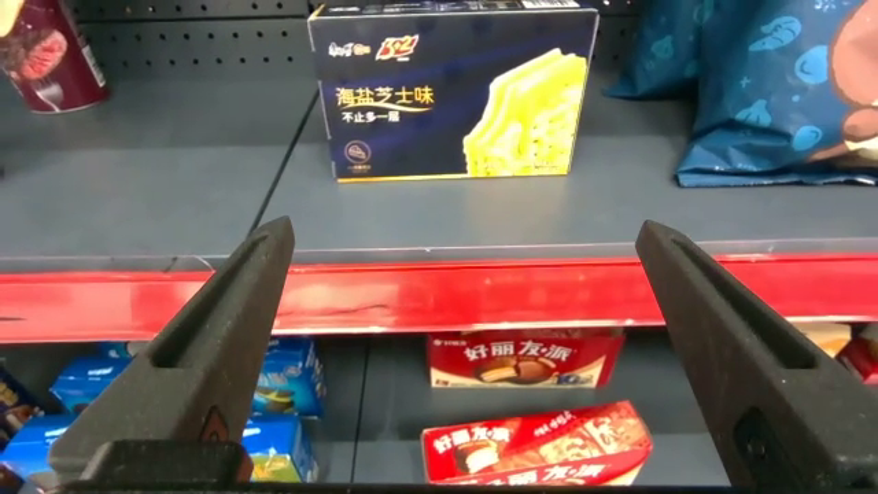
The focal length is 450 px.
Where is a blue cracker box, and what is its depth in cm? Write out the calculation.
Position in the image: (453, 92)
Opposite edges: (318, 91), (585, 91)
Apparent size = 585 - 318 = 267 px
True size ≈ 17.9 cm
Distance from the camera = focal length · true size / apparent size = 450 · 17.9 / 267 = 30.2 cm
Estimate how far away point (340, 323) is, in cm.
27.1
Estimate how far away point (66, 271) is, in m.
0.270
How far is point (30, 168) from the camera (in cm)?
35.1
